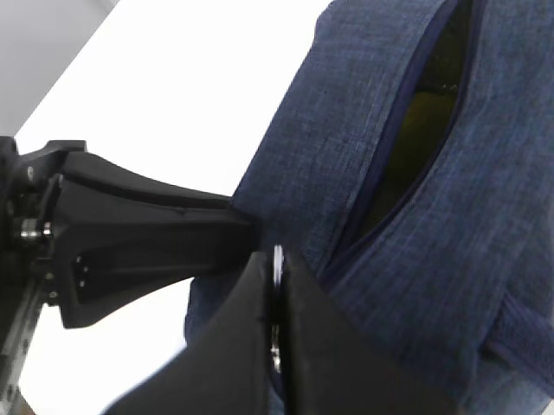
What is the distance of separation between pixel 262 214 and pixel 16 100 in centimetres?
78.0

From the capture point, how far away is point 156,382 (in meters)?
0.06

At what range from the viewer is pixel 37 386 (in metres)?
0.42

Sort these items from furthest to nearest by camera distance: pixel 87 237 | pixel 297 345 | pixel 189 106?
pixel 189 106 → pixel 87 237 → pixel 297 345

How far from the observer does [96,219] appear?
170 mm

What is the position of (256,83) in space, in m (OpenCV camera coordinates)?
(-0.026, -0.127, 0.497)

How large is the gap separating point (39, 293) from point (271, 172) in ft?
0.35

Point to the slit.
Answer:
(414, 121)

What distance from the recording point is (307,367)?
6.7cm

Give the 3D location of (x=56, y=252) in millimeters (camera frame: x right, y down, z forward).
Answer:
(-87, 24, 168)

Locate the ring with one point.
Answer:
[277, 260]

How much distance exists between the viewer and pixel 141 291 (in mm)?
194

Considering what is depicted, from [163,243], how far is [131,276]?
2.3cm

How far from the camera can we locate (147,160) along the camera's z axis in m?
0.52

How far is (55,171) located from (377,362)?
169mm

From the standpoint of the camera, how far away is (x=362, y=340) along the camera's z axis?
0.251ft

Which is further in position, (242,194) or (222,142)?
(222,142)

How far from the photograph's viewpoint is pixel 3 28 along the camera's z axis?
778 millimetres
